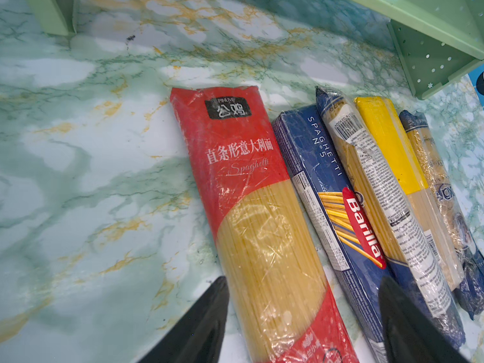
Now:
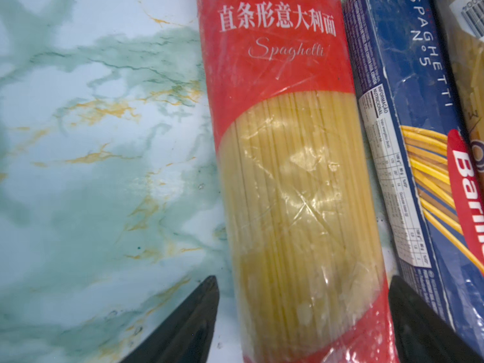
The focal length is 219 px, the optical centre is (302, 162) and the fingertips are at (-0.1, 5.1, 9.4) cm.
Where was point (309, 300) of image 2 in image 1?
[288, 309]
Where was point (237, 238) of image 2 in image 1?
[238, 286]
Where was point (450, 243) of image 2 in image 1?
[355, 251]
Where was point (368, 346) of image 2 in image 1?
[326, 327]
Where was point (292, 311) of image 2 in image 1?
[279, 319]
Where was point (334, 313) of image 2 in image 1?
[303, 313]
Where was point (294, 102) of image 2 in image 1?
[258, 195]
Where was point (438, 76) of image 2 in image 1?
[331, 160]
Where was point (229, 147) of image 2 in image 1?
[224, 232]
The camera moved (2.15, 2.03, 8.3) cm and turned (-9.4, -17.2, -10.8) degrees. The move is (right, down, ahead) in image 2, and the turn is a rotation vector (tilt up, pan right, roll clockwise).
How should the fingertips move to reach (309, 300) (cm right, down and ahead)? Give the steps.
Match in image 1: (288, 309)
Lens distortion: small, but non-square pixels can throw off triangulation
Depth by eye ≈ 9.9 cm
Right of the camera ≈ 0.3 cm
Down from the camera ≈ 5.9 cm
Offset = (right, down, depth) - fingertips = (0.3, 5.9, 9.9) - (-0.1, 5.1, 9.4) = (0.4, 0.8, 0.5) cm
Would the fingertips close on that exact spot? yes
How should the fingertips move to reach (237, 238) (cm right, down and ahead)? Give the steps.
Match in image 1: (238, 286)
Lens distortion: small
Without the rotation = (238, 286) rotated by (9.4, 17.2, 10.8) degrees = (291, 231)
Parallax in x = 291 - 237 = 54 px
Pixels from centre = 291 - 302 = -11 px
Depth = (focal length * move right - pixels from centre * move ahead) / parallax = (219 * 2.15 - (-11) * 8.3) / 54 = (470.85 - (-91.3)) / 54 = 562.15 / 54 = 10.4 cm
Right of the camera ≈ -3.1 cm
Down from the camera ≈ 3.4 cm
Offset = (right, down, depth) - fingertips = (-3.1, 3.4, 10.4) - (-0.1, 5.1, 9.4) = (-3.0, -1.7, 1.0) cm
Would the fingertips close on that exact spot? no
